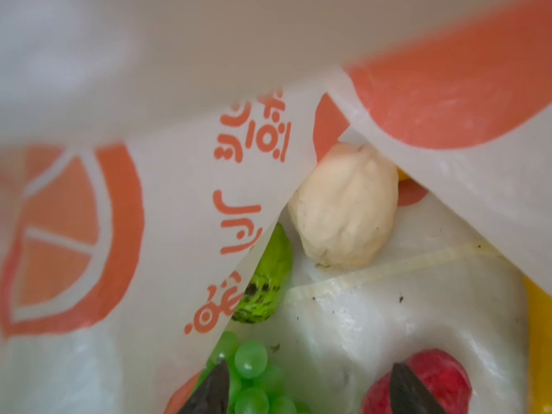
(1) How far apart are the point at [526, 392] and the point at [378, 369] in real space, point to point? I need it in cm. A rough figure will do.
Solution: 8
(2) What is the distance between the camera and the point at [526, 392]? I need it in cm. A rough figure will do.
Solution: 14
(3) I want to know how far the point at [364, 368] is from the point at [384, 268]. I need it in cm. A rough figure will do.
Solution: 6
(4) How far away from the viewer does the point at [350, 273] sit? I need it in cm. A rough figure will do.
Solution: 19
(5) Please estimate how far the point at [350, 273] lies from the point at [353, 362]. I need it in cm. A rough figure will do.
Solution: 5
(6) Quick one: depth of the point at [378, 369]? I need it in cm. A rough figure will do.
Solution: 17
